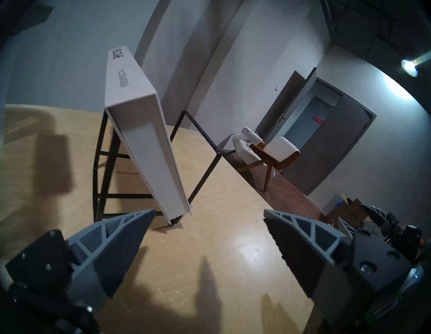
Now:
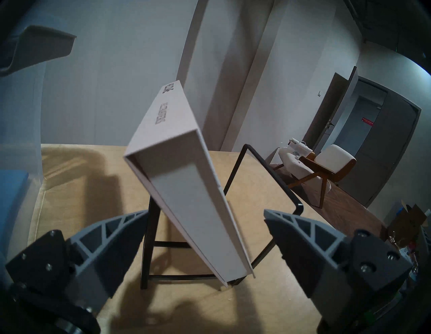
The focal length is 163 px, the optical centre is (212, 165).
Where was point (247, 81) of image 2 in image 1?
[209, 64]
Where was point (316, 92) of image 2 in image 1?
[273, 87]
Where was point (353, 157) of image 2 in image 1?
[297, 150]
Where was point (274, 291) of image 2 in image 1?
[205, 240]
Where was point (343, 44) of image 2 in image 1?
[308, 45]
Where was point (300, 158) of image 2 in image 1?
[250, 145]
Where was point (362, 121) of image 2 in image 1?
[312, 119]
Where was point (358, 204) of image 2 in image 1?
[299, 192]
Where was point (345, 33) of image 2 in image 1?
[312, 34]
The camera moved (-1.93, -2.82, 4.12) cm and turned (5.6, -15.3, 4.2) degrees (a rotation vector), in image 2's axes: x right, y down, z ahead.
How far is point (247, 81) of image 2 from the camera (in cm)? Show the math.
Same point in image 1: (209, 64)
Lens distortion: too large to triangulate
Estimated depth ≈ 159.7 cm
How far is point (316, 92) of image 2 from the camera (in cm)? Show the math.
Same point in image 1: (273, 87)
Lens distortion: too large to triangulate
Estimated depth ≈ 237.4 cm
